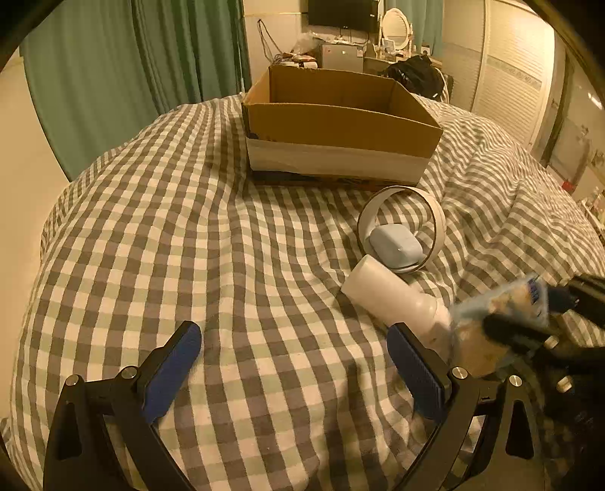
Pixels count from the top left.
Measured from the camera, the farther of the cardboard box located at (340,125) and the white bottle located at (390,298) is the cardboard box.
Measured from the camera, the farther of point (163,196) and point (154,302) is point (163,196).
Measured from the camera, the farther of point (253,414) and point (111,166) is point (111,166).
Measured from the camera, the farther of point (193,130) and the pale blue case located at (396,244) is point (193,130).
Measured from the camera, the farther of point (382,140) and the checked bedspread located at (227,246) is point (382,140).
